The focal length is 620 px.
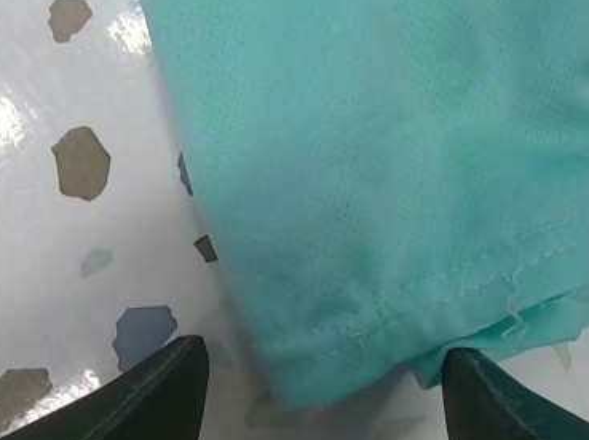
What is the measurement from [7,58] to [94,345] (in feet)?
0.218

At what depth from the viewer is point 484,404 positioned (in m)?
0.101

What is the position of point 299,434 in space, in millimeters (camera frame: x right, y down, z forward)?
(1, 56, 160)

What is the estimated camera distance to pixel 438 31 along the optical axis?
5.40 inches

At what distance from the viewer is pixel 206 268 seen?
0.151m

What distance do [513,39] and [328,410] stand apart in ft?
0.333

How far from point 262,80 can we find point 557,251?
0.078 meters

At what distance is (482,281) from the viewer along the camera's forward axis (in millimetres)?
139

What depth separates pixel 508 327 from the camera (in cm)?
14.4

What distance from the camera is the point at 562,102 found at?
5.42 inches

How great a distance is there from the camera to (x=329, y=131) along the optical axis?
134 millimetres

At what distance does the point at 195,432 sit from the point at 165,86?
0.077m

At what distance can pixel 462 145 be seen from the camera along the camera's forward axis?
13.9 cm

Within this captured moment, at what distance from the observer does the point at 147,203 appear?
14.7 cm

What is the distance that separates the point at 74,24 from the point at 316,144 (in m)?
0.058

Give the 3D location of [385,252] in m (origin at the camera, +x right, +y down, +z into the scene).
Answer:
(0.020, 0.007, 0.137)

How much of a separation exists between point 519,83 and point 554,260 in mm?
42

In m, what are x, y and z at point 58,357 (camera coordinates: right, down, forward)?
(-0.055, 0.033, 0.150)
